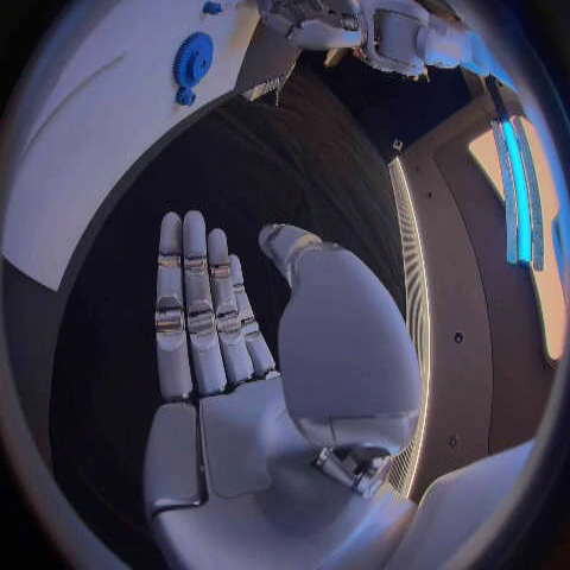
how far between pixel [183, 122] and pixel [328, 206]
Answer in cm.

Approx. 87.1 centimetres

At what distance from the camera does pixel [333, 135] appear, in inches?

Approx. 44.9 inches

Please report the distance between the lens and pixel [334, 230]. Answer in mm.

Approx. 886 millimetres

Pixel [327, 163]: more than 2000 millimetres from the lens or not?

No

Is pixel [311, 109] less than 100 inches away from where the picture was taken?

Yes

